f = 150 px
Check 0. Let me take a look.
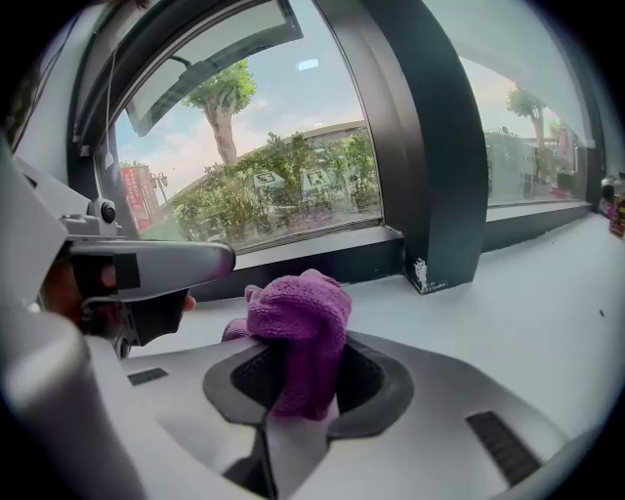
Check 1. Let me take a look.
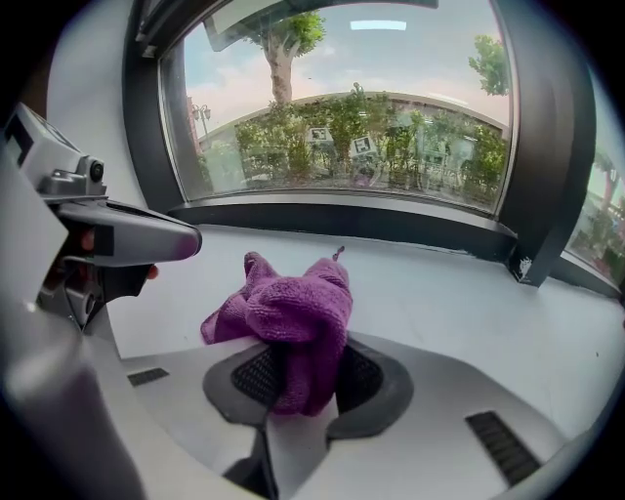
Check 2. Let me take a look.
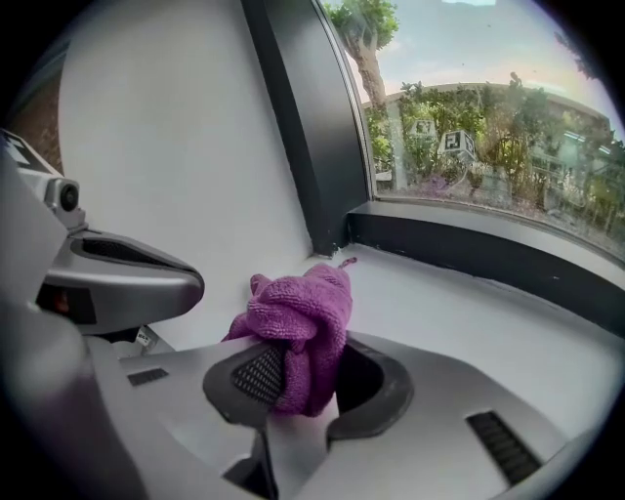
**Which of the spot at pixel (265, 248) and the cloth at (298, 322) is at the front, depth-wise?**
The cloth at (298, 322)

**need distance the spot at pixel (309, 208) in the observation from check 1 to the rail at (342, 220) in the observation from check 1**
Approx. 0.055 meters

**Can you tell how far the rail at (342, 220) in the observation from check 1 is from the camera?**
Approx. 0.220 meters

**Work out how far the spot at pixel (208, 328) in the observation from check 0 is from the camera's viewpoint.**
Approx. 0.169 meters

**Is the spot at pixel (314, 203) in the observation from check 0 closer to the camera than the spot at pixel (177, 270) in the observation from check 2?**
Nope

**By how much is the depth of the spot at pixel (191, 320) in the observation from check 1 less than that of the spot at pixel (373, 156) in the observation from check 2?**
0.082 meters

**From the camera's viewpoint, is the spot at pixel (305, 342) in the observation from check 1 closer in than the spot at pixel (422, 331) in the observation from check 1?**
Yep

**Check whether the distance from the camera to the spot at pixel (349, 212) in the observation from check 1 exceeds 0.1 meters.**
Yep

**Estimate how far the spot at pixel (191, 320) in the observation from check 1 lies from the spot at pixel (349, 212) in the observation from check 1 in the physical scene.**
Approx. 0.256 meters

